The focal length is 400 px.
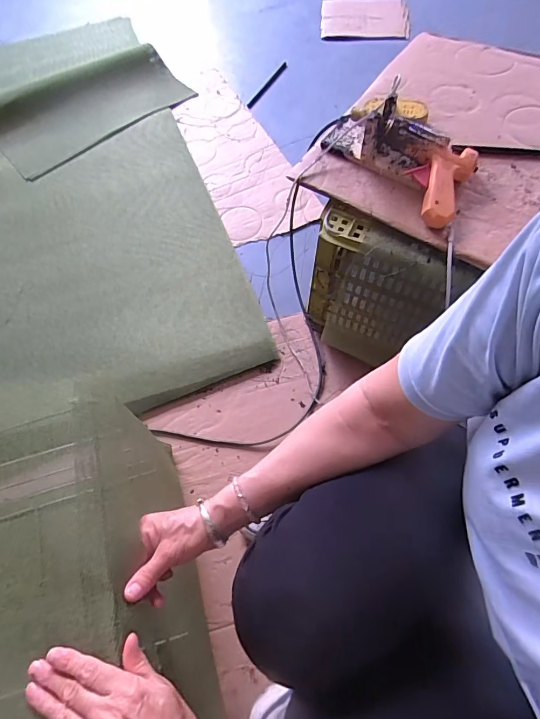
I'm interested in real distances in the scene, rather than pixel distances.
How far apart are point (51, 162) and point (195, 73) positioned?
0.581 meters

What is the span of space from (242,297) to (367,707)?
2.577ft

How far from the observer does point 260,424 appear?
2.835 ft

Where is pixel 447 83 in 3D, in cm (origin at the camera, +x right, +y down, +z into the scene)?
(35.2, -55.7, 78.6)

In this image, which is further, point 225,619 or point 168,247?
point 168,247

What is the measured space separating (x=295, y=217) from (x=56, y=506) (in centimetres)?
91.6

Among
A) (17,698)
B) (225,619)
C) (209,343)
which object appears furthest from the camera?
(209,343)

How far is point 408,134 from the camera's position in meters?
0.641

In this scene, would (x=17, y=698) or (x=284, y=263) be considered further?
(x=284, y=263)

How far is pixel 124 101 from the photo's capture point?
122.0 cm

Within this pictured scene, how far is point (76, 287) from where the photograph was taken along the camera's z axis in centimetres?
99.4

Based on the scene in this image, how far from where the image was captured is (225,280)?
98.7 centimetres

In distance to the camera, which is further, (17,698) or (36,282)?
(36,282)

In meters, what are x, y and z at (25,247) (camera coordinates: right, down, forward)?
(-0.652, -0.300, 1.038)

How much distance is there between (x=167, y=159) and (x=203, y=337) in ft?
2.094

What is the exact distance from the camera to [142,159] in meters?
1.175

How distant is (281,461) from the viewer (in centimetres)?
43.5

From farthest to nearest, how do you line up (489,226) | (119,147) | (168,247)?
(119,147) > (168,247) > (489,226)

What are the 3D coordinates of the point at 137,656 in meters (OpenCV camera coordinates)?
(-0.121, 0.266, 0.379)

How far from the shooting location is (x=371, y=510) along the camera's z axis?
1.262ft

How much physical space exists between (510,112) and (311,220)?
1.621 feet

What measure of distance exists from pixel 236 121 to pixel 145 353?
82.7 cm

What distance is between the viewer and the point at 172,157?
1.189m
